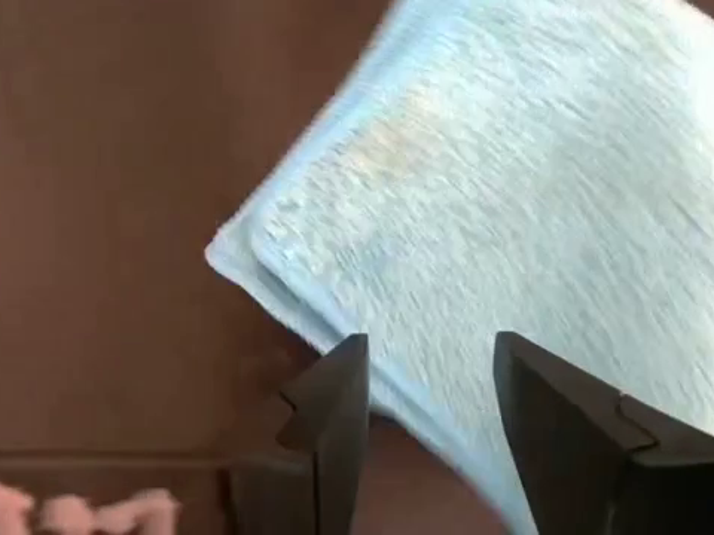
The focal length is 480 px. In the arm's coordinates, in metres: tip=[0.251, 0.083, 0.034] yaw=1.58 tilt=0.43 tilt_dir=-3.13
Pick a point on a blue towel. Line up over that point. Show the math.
Blue towel: pixel (565, 177)
Where the gripper would land: (419, 340)
Error right in the image ≈ 0.045 m
Error up in the image ≈ 0.050 m
Image right, in the arm's axes = (cos(yaw), sin(yaw)) = (cos(1.58), sin(1.58)) = (-0.009, 1.000)
Image up, in the arm's axes = (-sin(yaw), cos(yaw)) = (-1.000, -0.009)
Move = error right × image right + error up × image up = 0.045 × (-0.009, 1.000) + 0.050 × (-1.000, -0.009) = (-0.050, 0.045) m
Target = tip + move = (0.251, 0.083) + (-0.050, 0.045) = (0.201, 0.128) m
Distance to move = √((-0.050)² + 0.045²) = 0.067 m
Already lined up (within 0.02 m)? 0.067 ≥ 0.02, so no
